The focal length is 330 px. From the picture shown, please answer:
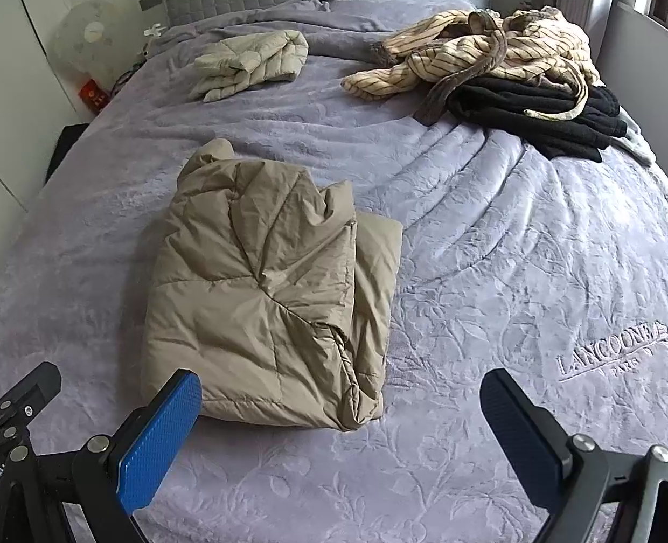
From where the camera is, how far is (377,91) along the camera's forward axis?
2.166 ft

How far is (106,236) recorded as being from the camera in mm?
563

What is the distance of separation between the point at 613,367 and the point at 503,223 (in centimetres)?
25.3

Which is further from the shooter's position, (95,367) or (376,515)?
(95,367)

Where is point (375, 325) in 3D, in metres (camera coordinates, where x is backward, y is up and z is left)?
(-0.281, -0.046, -0.035)

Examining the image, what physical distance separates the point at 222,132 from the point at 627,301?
0.838 meters

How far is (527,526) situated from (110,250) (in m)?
0.764

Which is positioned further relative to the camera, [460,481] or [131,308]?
[131,308]

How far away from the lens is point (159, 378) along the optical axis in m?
0.267

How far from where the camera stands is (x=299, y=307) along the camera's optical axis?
0.917ft

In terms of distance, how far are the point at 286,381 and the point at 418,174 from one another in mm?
375

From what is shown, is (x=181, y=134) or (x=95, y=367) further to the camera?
(x=181, y=134)

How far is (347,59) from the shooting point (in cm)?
87.3

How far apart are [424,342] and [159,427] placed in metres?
0.314

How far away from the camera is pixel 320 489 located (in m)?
0.267

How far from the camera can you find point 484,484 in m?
0.246

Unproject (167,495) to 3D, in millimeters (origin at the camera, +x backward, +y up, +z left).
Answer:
(-266, -242, 184)

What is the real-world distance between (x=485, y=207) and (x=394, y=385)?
0.949 ft

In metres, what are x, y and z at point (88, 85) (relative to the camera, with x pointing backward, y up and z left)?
(-1.569, 1.306, 1.730)

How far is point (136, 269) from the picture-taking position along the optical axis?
1.627 ft

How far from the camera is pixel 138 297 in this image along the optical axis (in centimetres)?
46.3

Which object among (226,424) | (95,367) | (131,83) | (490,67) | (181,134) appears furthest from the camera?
(131,83)

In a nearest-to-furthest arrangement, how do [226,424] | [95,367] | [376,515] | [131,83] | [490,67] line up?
[376,515]
[226,424]
[95,367]
[490,67]
[131,83]
